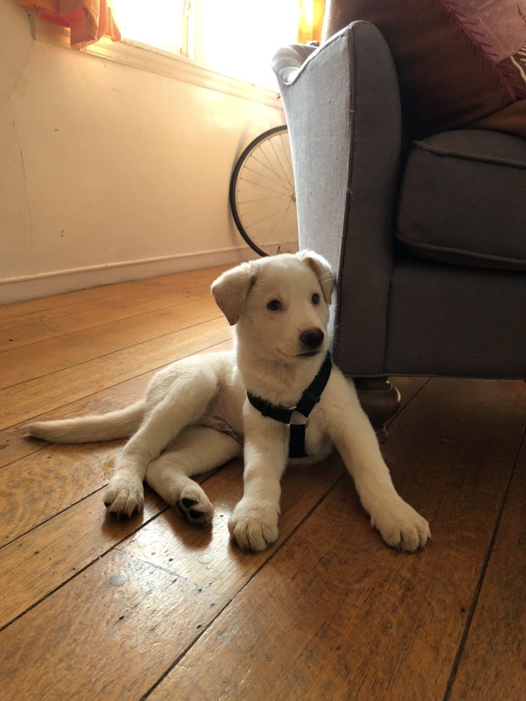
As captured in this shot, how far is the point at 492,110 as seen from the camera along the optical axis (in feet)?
3.72

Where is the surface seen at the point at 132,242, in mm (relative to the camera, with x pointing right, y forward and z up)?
(-824, 3248, 687)

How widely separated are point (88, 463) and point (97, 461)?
0.02m

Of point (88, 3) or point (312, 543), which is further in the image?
point (88, 3)

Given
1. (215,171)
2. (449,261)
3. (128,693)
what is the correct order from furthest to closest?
(215,171) > (449,261) > (128,693)

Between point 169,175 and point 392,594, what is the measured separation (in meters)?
3.13

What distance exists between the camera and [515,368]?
3.97 feet

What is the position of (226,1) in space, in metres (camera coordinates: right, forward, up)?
(-0.27, 3.78, 2.57)

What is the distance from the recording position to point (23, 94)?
2484mm

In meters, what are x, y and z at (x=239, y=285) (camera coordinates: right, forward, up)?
(-0.05, 1.15, 0.15)

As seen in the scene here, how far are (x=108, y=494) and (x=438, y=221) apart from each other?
2.94 ft

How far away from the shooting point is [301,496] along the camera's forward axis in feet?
3.73

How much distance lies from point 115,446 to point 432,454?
83cm

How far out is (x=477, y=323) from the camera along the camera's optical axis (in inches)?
46.6

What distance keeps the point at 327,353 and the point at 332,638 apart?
2.12 feet

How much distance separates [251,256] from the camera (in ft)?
14.0

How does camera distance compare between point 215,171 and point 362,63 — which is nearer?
point 362,63

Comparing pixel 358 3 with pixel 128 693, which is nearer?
pixel 128 693

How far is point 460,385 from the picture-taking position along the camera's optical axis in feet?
6.05

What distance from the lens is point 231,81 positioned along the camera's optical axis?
147 inches

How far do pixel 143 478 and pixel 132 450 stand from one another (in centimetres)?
7

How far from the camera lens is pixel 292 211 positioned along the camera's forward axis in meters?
4.52

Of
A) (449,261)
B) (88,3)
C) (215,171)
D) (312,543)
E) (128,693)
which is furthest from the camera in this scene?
(215,171)
